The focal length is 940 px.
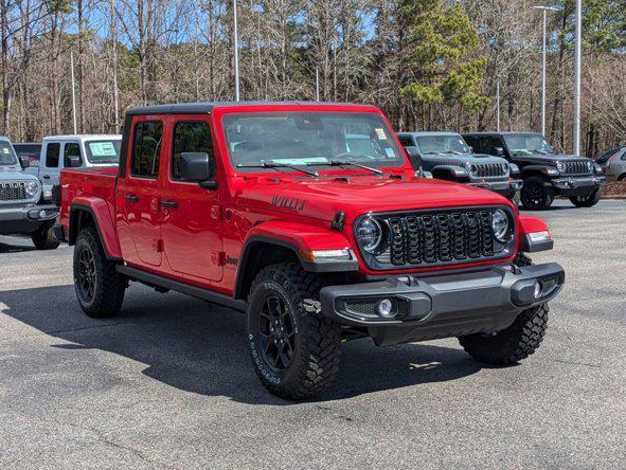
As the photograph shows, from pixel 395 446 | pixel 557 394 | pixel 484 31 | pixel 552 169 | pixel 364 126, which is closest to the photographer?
pixel 395 446

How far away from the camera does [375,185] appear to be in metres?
6.34

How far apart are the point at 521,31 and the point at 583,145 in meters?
19.6

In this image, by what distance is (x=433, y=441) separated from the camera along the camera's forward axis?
16.8 ft

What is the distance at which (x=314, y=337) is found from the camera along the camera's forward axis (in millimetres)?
5633

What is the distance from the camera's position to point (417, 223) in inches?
229

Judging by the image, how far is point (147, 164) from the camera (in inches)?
309

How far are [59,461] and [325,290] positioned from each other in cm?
172

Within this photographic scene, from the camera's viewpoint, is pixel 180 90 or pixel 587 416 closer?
pixel 587 416

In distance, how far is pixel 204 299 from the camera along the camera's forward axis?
700 centimetres

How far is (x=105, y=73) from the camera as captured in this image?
65483 millimetres

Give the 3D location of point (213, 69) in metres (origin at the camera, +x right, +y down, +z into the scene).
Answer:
(-5.48, -9.12, 51.74)

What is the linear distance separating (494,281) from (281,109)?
2312mm

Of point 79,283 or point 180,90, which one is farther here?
point 180,90

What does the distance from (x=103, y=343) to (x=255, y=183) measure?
2196 mm

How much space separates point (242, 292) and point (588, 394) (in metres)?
2.37

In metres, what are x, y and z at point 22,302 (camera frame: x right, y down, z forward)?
(-3.08, 0.71, 9.94)

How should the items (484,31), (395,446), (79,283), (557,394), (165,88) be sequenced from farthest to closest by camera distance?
(484,31), (165,88), (79,283), (557,394), (395,446)

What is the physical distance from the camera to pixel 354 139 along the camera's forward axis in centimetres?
735

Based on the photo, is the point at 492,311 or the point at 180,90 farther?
the point at 180,90

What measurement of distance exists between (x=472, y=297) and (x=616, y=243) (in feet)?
31.1

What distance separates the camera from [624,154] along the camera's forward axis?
30338 millimetres

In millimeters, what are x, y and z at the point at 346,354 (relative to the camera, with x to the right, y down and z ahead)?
(263, 924, 7276)
